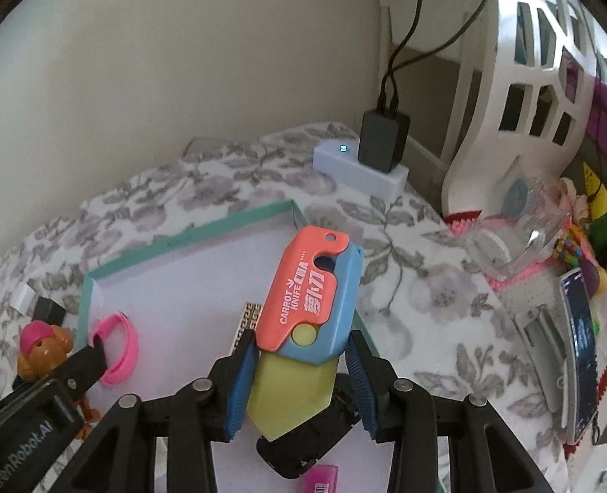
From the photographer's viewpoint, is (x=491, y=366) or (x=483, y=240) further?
(x=483, y=240)

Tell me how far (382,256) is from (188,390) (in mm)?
200

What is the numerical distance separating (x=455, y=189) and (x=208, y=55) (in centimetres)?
40.1

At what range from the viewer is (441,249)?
0.234 metres

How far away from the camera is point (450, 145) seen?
0.989ft

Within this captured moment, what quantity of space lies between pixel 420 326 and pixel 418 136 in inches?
12.32

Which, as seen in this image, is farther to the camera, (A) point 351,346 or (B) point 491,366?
(B) point 491,366

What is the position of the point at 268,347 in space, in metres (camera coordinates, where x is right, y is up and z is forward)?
(-0.014, -0.041, 0.100)

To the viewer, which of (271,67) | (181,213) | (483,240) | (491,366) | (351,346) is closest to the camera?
(351,346)

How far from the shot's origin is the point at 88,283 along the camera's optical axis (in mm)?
191

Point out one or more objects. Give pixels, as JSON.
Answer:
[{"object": "dog", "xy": [41, 348]}, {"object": "pink ring", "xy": [119, 348]}]

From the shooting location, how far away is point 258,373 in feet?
0.326

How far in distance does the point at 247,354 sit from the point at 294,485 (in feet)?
0.361

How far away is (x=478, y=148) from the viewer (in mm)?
213

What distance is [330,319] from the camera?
0.350 ft

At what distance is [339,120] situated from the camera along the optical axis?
0.457m

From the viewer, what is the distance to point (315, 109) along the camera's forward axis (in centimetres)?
42.9

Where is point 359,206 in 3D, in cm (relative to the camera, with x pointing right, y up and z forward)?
(6.1, 4.4, 27.6)
